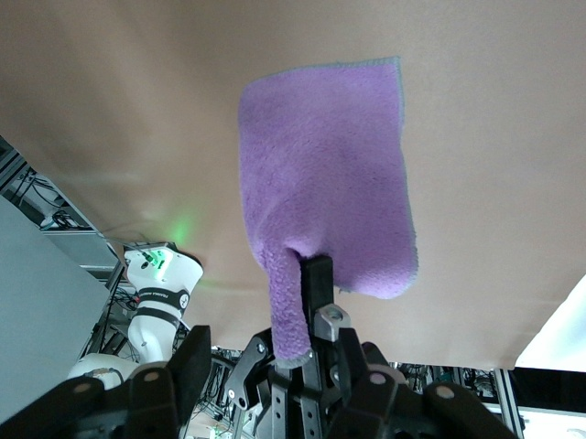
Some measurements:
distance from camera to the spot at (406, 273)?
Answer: 175 millimeters
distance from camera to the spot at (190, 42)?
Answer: 497 millimeters
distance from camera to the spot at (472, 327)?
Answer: 1052 millimeters
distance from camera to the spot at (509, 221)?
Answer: 689 millimeters
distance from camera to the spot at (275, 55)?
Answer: 496 millimeters
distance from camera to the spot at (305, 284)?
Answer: 164 millimeters
